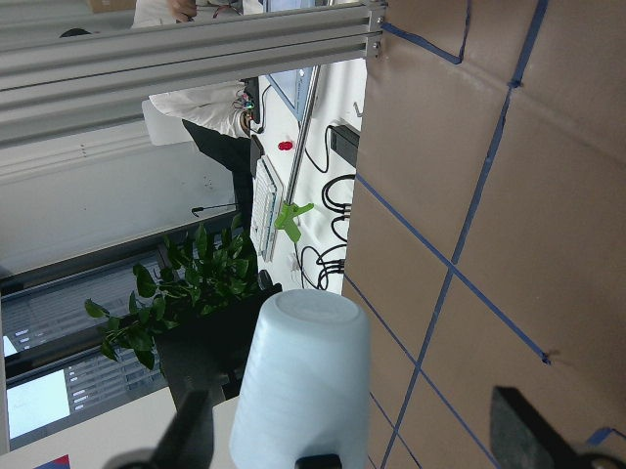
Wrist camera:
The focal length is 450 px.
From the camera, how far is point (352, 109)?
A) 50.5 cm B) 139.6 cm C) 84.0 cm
C
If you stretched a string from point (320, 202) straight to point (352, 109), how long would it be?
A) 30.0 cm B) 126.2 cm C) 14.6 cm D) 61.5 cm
A
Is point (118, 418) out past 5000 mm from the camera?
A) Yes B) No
B
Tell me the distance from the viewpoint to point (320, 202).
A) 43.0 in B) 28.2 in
A
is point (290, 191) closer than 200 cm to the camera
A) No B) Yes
B
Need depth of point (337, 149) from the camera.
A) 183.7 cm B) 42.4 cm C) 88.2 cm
C
